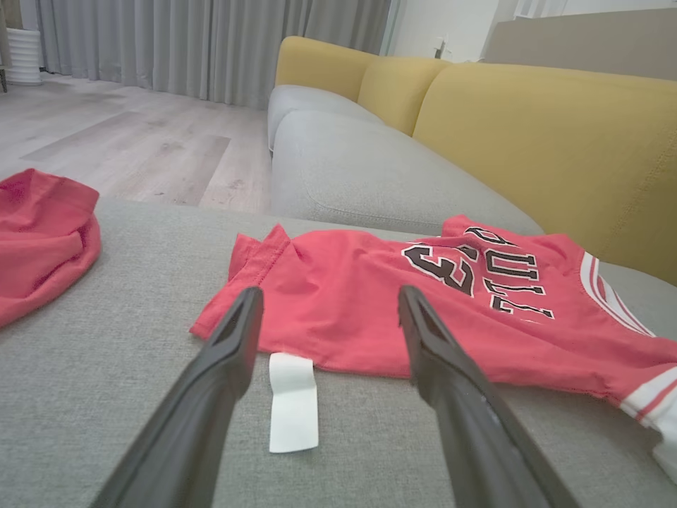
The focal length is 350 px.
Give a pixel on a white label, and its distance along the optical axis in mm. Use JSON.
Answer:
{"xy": [294, 399], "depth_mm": 187}

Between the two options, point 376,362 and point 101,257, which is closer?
point 376,362

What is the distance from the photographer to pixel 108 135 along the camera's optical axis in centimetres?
175.1

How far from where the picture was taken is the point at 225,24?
10.007 ft

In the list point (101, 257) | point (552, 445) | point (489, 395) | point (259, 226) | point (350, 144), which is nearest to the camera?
point (489, 395)

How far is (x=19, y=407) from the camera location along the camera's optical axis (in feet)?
0.497

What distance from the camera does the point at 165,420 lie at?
60mm

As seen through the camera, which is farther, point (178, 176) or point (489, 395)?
point (178, 176)

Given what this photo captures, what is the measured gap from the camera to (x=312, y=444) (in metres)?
0.168

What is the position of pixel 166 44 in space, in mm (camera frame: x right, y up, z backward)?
(-1534, 1866, -3044)

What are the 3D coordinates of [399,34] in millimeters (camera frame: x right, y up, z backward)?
(497, 1786, -2864)

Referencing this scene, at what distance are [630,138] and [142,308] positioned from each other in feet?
2.767

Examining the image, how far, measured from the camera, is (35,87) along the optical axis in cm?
235.4

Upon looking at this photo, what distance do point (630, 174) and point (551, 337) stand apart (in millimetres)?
580

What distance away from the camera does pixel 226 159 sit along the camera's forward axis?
5.898ft

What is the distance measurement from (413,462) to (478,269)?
0.700 feet

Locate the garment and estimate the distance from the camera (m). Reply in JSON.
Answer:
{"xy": [364, 303], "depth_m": 0.253}

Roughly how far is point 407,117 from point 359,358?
5.444 feet

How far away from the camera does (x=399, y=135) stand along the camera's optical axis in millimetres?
1317
